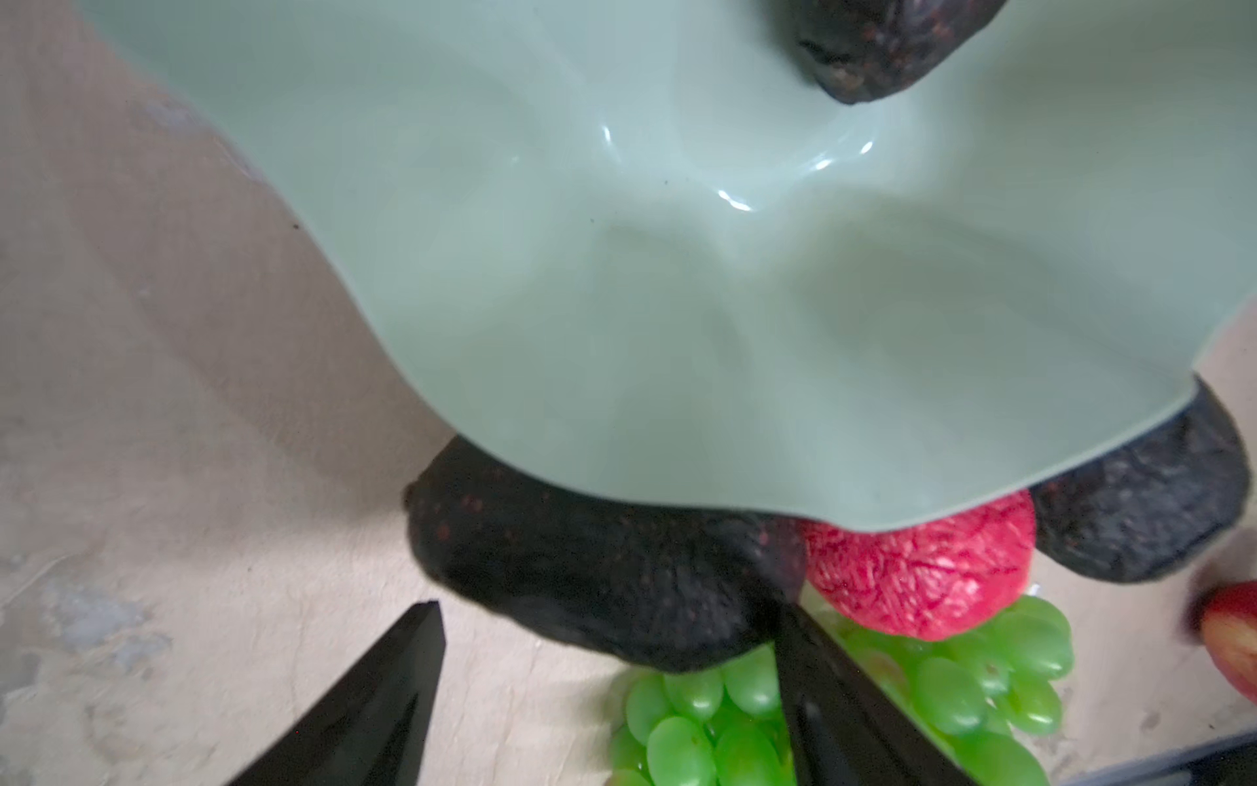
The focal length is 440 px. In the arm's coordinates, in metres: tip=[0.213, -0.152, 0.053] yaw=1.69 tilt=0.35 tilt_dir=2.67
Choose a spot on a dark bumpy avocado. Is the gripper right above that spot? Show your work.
Dark bumpy avocado: at (660, 587)
Spot straight below the gripper: (601, 634)
Error right in the image ≈ 0.011 m
Error up in the image ≈ 0.013 m
Image right, in the arm's axes = (cos(yaw), sin(yaw)) = (cos(1.69), sin(1.69)) = (-0.119, 0.993)
Image up, in the arm's axes = (-sin(yaw), cos(yaw)) = (-0.993, -0.119)
Move = error right × image right + error up × image up = 0.011 × (-0.119, 0.993) + 0.013 × (-0.993, -0.119) = (-0.014, 0.009) m
New position = tip + move = (0.213, -0.152) + (-0.014, 0.009) = (0.199, -0.143) m
Length of the move = √((-0.014)² + 0.009²) = 0.017 m
Lined up (within 0.02 m)? 0.017 < 0.02, so yes
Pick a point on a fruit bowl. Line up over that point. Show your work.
Fruit bowl: at (722, 290)
Spot straight below the gripper: (601, 634)
Error right in the image ≈ 0.033 m
Error up in the image ≈ 0.068 m
Image right, in the arm's axes = (cos(yaw), sin(yaw)) = (cos(1.69), sin(1.69)) = (-0.119, 0.993)
Image up, in the arm's axes = (-sin(yaw), cos(yaw)) = (-0.993, -0.119)
Move = error right × image right + error up × image up = 0.033 × (-0.119, 0.993) + 0.068 × (-0.993, -0.119) = (-0.071, 0.025) m
New position = tip + move = (0.213, -0.152) + (-0.071, 0.025) = (0.142, -0.127) m
Length of the move = √((-0.071)² + 0.025²) = 0.075 m
Lined up before the move (within 0.02 m)? 0.075 ≥ 0.02, so no
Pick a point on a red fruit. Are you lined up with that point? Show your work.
Red fruit: at (923, 582)
Spot straight below the gripper: (601, 634)
Error right in the image ≈ 0.074 m
Error up in the image ≈ 0.005 m
Image right, in the arm's axes = (cos(yaw), sin(yaw)) = (cos(1.69), sin(1.69)) = (-0.119, 0.993)
Image up, in the arm's axes = (-sin(yaw), cos(yaw)) = (-0.993, -0.119)
Move = error right × image right + error up × image up = 0.074 × (-0.119, 0.993) + 0.005 × (-0.993, -0.119) = (-0.014, 0.073) m
New position = tip + move = (0.213, -0.152) + (-0.014, 0.073) = (0.199, -0.079) m
Length of the move = √((-0.014)² + 0.073²) = 0.074 m
Lined up (within 0.02 m)? 0.074 ≥ 0.02, so no
